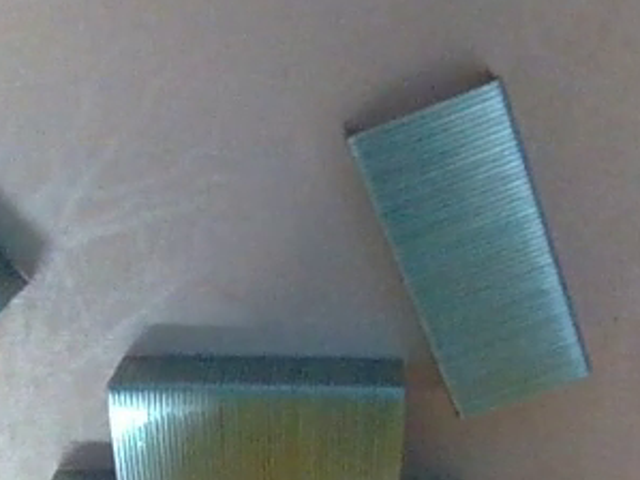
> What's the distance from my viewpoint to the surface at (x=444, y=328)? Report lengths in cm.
7.0 centimeters
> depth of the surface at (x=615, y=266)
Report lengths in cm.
7.2 centimeters
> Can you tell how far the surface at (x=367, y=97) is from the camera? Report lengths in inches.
2.7 inches
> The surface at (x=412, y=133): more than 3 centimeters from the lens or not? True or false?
True
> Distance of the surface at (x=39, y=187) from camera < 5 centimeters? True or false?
False
